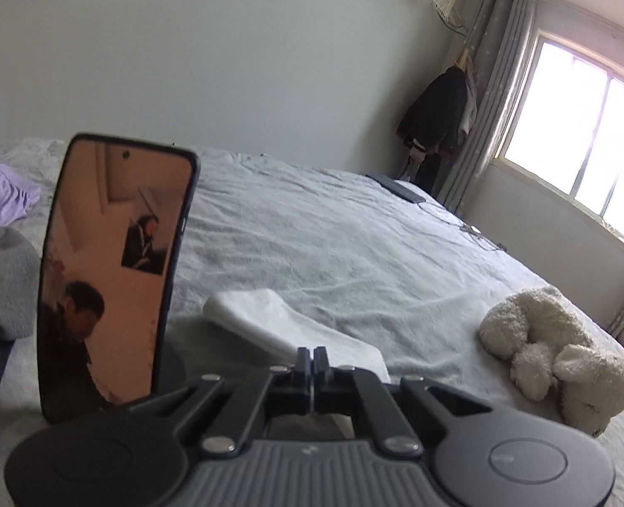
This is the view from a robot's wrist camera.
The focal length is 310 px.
depth at pixel (329, 237): 525 mm
real distance pixel (301, 204) to pixel (381, 170): 1885 mm
pixel (108, 58) ↔ pixel (329, 237) distance: 1223 mm
pixel (378, 98) distance from viewpoint: 1915 mm
